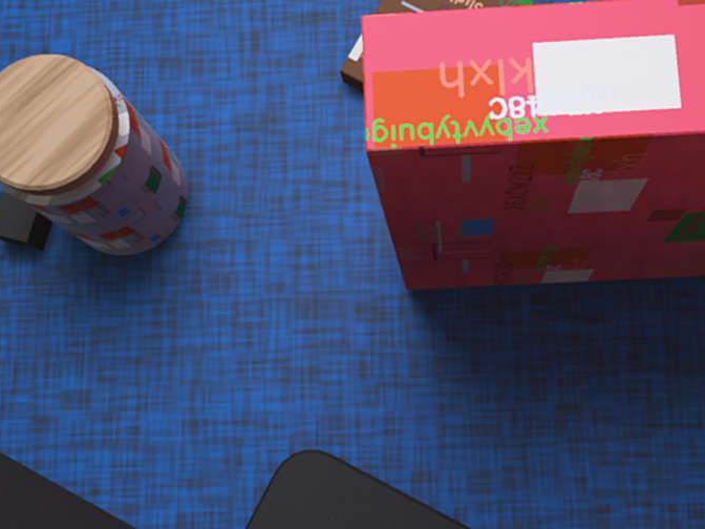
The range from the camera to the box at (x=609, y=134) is 39.1 centimetres.
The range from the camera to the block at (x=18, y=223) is 68.5 centimetres.
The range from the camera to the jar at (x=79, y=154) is 55.8 centimetres.
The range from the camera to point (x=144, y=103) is 72.3 centimetres.
